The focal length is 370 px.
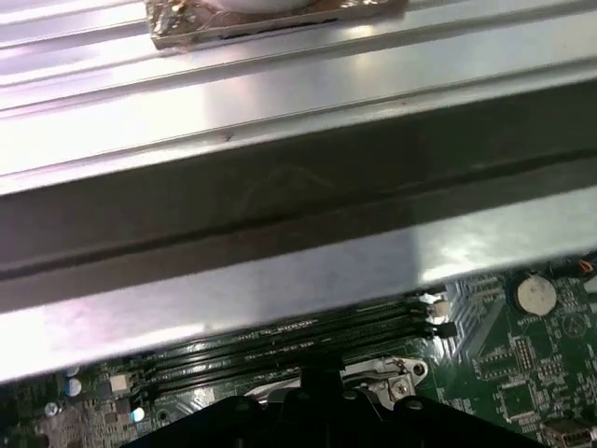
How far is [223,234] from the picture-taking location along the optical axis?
39 millimetres

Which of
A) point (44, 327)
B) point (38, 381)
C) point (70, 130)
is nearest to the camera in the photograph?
point (44, 327)

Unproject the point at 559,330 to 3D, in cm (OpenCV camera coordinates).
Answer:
(13.6, 5.3, 19.0)

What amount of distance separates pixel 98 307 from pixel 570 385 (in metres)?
0.230

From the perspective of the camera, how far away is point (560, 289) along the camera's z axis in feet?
0.632

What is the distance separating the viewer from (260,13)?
224 mm

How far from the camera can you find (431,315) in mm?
174

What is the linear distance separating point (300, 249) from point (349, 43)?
229 mm

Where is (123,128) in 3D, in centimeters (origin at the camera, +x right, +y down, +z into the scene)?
(-10.6, -6.1, 22.2)

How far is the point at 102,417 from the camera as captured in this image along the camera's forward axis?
0.584 ft

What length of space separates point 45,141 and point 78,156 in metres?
0.022

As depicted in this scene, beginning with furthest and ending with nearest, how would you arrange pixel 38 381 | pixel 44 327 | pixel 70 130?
pixel 70 130, pixel 38 381, pixel 44 327

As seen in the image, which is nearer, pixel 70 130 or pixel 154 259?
pixel 154 259

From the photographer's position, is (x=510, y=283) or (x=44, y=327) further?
(x=510, y=283)

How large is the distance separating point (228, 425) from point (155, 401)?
0.340 feet

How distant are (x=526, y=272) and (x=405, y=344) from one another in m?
0.073

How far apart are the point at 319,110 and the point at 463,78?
0.094 m

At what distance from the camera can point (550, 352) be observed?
0.617 ft

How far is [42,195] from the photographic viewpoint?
0.038 m

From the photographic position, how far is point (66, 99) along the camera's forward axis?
0.221 meters

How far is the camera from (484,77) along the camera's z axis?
9.11 inches

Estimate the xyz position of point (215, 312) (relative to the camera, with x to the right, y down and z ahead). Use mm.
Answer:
(-9, 9, 38)
